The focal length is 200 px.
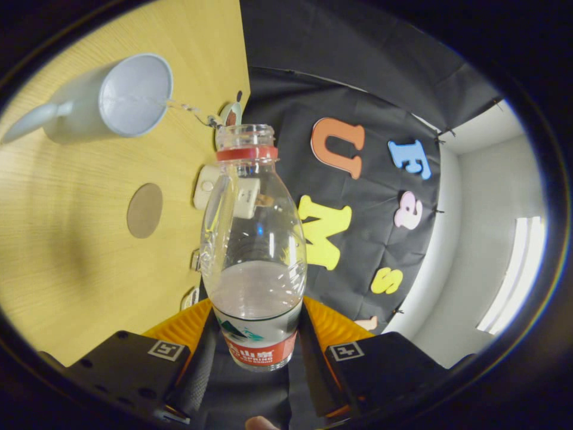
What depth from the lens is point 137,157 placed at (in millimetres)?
209

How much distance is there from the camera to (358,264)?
3.154 ft

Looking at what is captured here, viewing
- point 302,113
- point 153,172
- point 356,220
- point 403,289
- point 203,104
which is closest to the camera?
point 153,172

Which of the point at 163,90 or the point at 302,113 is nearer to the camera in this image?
the point at 163,90

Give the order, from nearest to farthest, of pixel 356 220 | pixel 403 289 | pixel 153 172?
pixel 153 172 < pixel 356 220 < pixel 403 289

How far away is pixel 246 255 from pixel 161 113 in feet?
0.460

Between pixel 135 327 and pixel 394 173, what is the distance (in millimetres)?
1324

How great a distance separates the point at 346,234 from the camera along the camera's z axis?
92.4 centimetres

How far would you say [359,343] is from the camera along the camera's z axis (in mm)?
66

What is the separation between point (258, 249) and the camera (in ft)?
0.294

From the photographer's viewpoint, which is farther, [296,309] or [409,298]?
[409,298]

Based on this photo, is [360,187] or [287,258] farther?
[360,187]

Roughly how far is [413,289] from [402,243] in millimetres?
570

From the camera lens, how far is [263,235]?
3.56 inches

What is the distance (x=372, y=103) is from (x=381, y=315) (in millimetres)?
1549

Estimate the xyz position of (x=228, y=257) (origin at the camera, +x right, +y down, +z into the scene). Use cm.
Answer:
(-2.7, 2.3, 8.8)

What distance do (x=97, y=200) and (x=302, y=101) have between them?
0.966m

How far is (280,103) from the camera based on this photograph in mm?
792

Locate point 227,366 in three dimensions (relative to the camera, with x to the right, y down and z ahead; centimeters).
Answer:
(-26.1, 89.6, 67.3)

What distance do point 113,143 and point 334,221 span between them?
2.868 feet

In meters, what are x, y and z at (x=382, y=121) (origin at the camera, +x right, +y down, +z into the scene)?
(0.596, -0.637, 0.947)

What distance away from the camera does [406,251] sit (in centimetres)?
107.5

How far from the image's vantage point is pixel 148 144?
0.738ft
